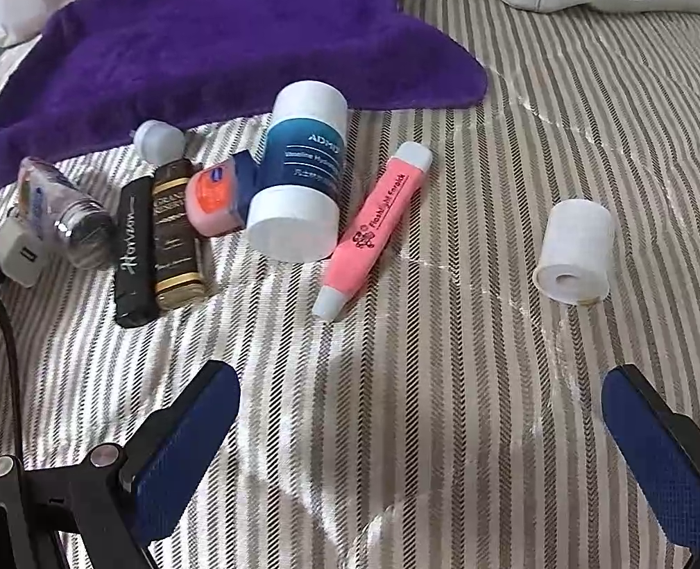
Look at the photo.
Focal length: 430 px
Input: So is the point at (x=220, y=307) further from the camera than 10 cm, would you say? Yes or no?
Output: Yes
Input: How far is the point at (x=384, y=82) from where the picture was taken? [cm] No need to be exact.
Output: The camera is 19 cm from the point at (x=384, y=82).
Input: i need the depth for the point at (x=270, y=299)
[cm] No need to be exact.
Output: About 17 cm.
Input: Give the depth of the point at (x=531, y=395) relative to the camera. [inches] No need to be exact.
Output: 5 in from the camera.
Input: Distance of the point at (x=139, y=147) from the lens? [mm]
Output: The depth is 200 mm.
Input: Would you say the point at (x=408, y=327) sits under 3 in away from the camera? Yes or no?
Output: No
